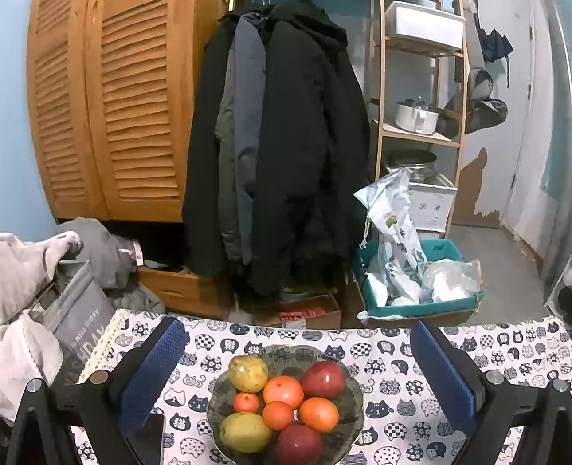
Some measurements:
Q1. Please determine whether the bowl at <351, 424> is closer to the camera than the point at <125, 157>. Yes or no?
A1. yes

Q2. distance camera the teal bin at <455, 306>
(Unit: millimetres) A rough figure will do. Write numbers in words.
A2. six hundred eight millimetres

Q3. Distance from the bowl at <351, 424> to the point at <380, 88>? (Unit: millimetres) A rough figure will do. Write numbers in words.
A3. eight hundred forty-eight millimetres

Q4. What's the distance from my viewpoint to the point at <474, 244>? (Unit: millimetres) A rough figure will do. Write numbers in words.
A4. one thousand four hundred eighty-seven millimetres

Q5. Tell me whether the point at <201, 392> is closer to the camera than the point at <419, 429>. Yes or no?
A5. no

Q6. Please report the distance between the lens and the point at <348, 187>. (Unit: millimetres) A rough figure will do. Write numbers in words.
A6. six hundred sixty-four millimetres

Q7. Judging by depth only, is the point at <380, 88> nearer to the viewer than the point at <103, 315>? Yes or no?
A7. no

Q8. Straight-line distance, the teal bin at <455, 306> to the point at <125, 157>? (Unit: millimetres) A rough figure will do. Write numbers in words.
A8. one thousand thirty-six millimetres

